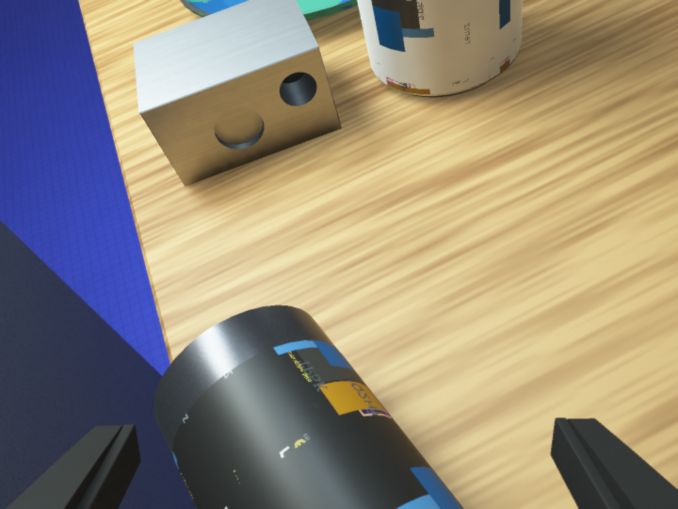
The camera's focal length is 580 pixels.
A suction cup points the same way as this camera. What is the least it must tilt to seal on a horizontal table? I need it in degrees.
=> 40°
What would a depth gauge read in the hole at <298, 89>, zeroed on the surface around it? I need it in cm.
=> 1.9 centimeters
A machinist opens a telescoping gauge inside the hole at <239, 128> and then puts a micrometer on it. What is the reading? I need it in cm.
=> 2.2 centimeters
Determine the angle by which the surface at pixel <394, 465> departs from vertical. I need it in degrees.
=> 47°
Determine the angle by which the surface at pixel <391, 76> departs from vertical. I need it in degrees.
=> 0°
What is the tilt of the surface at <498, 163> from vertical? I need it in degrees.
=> 90°
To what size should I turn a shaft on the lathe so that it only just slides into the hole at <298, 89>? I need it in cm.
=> 1.7 centimeters
